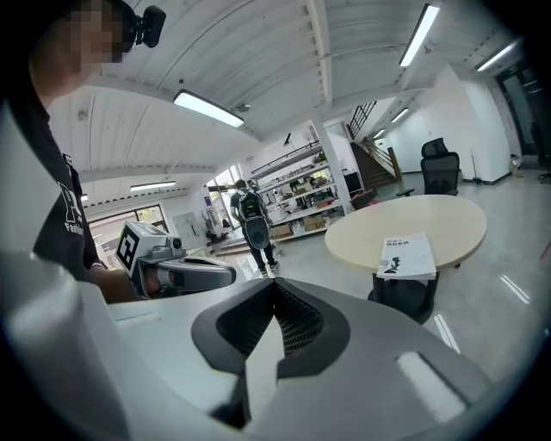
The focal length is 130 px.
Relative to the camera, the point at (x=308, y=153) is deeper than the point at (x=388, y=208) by 1.82 meters.
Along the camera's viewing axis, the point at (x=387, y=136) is 4.22 meters out.
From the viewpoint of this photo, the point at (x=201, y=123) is 1.87 meters away.
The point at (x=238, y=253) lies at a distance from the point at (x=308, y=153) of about 3.30 meters.
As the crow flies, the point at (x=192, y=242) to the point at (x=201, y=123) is 3.88 meters.
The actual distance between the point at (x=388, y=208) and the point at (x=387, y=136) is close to 6.46 meters.
